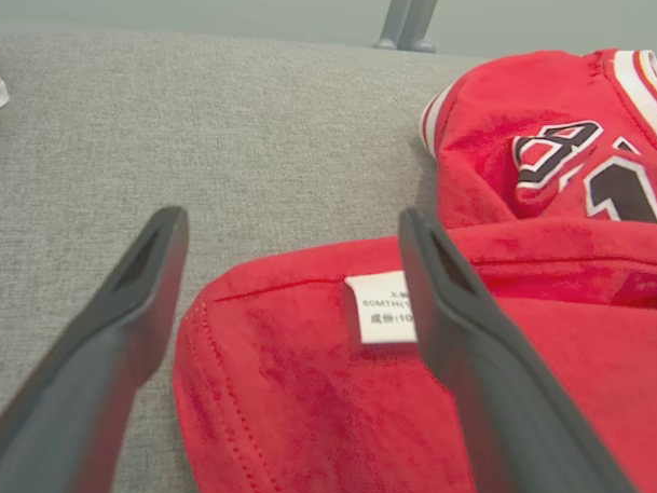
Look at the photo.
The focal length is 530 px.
The surface at <72, 432> has a depth from the camera of 6.4 centimeters.
The surface at <58, 478> has a depth from the camera of 6.0 centimeters.
The surface at <95, 81> has a depth from the camera of 27.2 centimeters.
The surface at <109, 192> has a depth from the camera of 21.2 centimeters.
The surface at <132, 140> has a depth from the camera of 23.9 centimeters.
The surface at <494, 473> has a depth from the camera of 7.2 centimeters.
The range from the camera to the surface at <538, 302> is 16.5 centimeters.
The real-world distance between the surface at <58, 478> and the surface at <538, 302> is approximately 14.1 centimeters.
